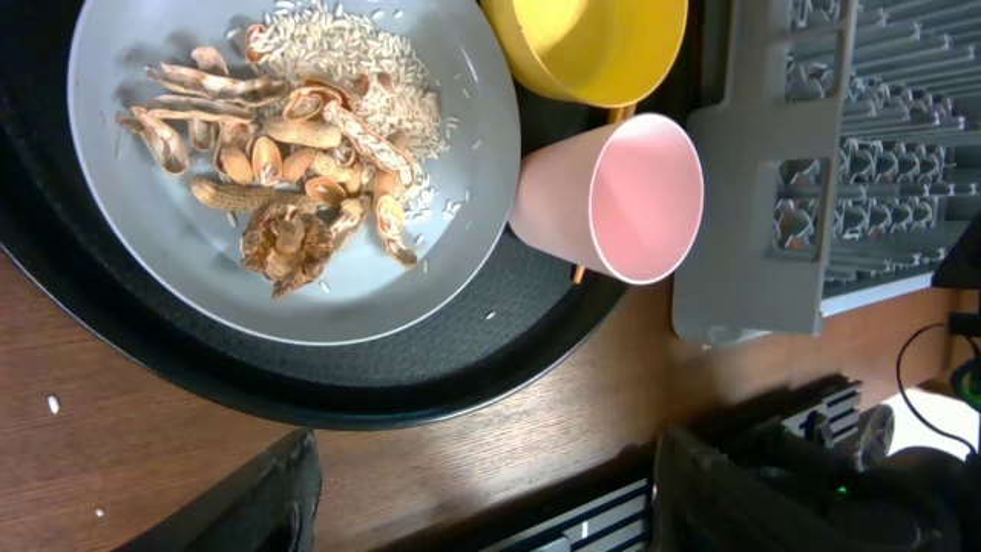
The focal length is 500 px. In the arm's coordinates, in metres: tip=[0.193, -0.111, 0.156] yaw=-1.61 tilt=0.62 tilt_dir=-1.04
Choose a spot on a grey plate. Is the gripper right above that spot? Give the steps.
Grey plate: pixel (178, 236)
Going straight down, the gripper lands at: (311, 308)
Error right in the image ≈ -0.051 m
Error up in the image ≈ 0.034 m
Image right, in the arm's axes = (cos(yaw), sin(yaw)) = (cos(-1.61), sin(-1.61)) = (-0.039, -0.999)
Image up, in the arm's axes = (-sin(yaw), cos(yaw)) = (0.999, -0.039)
Move = error right × image right + error up × image up = -0.051 × (-0.039, -0.999) + 0.034 × (0.999, -0.039) = (0.036, 0.050) m
New position = tip + move = (0.193, -0.111) + (0.036, 0.050) = (0.229, -0.061) m
Length of the move = √(0.036² + 0.050²) = 0.062 m
Lined up (within 0.02 m)? 0.062 ≥ 0.02, so no
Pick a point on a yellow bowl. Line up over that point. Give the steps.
Yellow bowl: pixel (590, 48)
Going straight down, the gripper lands at: (311, 308)
Error right in the image ≈ 0.166 m
Error up in the image ≈ 0.144 m
Image right, in the arm's axes = (cos(yaw), sin(yaw)) = (cos(-1.61), sin(-1.61)) = (-0.039, -0.999)
Image up, in the arm's axes = (-sin(yaw), cos(yaw)) = (0.999, -0.039)
Move = error right × image right + error up × image up = 0.166 × (-0.039, -0.999) + 0.144 × (0.999, -0.039) = (0.137, -0.171) m
New position = tip + move = (0.193, -0.111) + (0.137, -0.171) = (0.330, -0.282) m
Length of the move = √(0.137² + (-0.171)²) = 0.219 m
Lined up to begin with (within 0.02 m)? 0.219 ≥ 0.02, so no
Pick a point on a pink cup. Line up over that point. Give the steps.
Pink cup: pixel (607, 201)
Going straight down, the gripper lands at: (311, 308)
Error right in the image ≈ 0.162 m
Error up in the image ≈ 0.051 m
Image right, in the arm's axes = (cos(yaw), sin(yaw)) = (cos(-1.61), sin(-1.61)) = (-0.039, -0.999)
Image up, in the arm's axes = (-sin(yaw), cos(yaw)) = (0.999, -0.039)
Move = error right × image right + error up × image up = 0.162 × (-0.039, -0.999) + 0.051 × (0.999, -0.039) = (0.045, -0.164) m
New position = tip + move = (0.193, -0.111) + (0.045, -0.164) = (0.238, -0.275) m
Length of the move = √(0.045² + (-0.164)²) = 0.170 m
Lined up to begin with (within 0.02 m)? 0.170 ≥ 0.02, so no
